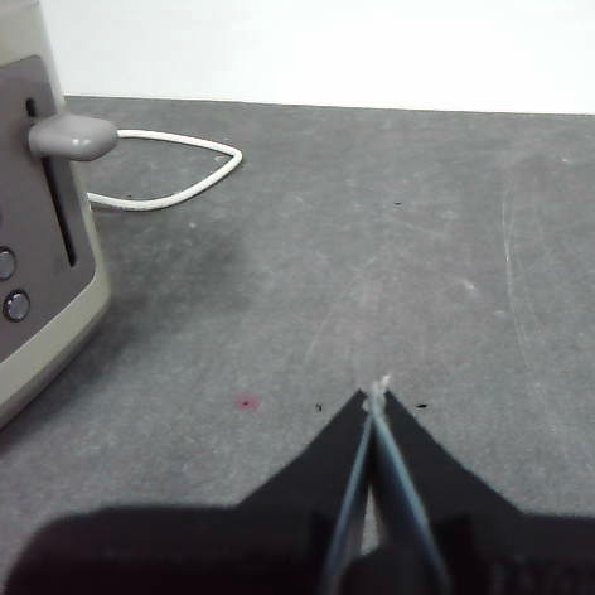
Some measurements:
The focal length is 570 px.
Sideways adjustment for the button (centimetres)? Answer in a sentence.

I'd say 15.2cm left.

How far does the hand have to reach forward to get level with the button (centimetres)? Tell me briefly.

About 10.2cm.

